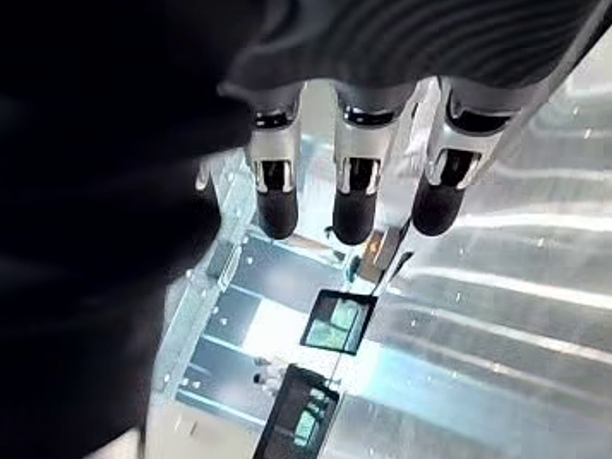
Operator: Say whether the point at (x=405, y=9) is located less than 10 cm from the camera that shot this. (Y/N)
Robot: Y
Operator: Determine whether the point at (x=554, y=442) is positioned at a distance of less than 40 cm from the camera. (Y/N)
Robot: Y
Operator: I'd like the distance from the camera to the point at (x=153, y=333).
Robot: 6.2 cm
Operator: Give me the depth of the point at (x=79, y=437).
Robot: 5.8 cm
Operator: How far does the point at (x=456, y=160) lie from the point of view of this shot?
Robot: 14.9 cm
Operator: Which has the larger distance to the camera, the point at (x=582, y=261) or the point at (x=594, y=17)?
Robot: the point at (x=582, y=261)
